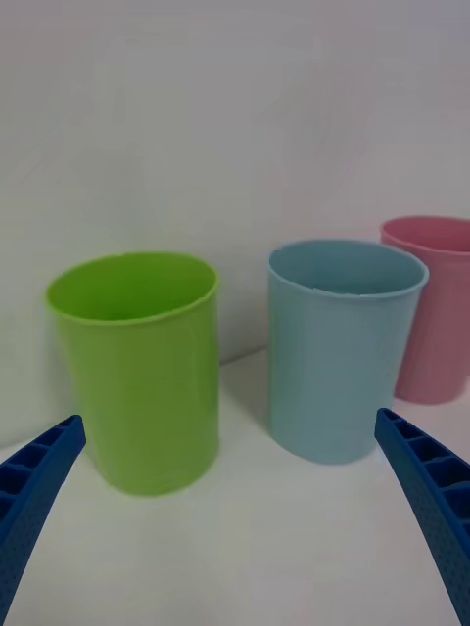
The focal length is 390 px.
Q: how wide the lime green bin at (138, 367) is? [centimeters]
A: 14.8
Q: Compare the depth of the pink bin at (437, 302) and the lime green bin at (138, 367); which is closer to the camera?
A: lime green bin
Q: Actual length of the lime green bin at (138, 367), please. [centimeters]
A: 26.4
